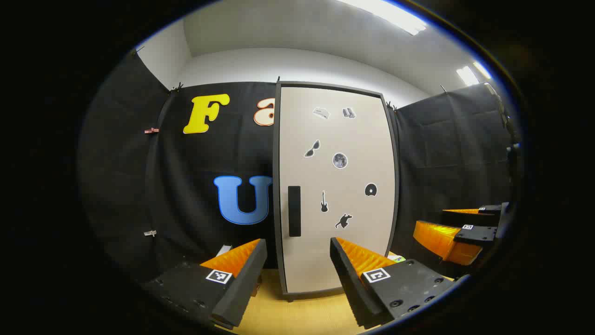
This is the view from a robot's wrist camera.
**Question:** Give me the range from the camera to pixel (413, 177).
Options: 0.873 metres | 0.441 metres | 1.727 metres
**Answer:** 0.873 metres

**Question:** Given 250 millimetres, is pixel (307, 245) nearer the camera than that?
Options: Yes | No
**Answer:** No

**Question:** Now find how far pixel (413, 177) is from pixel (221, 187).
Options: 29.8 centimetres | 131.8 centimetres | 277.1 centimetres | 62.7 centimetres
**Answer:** 131.8 centimetres

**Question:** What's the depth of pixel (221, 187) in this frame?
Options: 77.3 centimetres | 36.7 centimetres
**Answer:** 77.3 centimetres

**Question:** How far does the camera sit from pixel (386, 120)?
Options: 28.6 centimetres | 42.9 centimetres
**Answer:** 42.9 centimetres

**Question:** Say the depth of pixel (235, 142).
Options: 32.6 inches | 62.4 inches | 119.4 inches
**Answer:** 32.6 inches

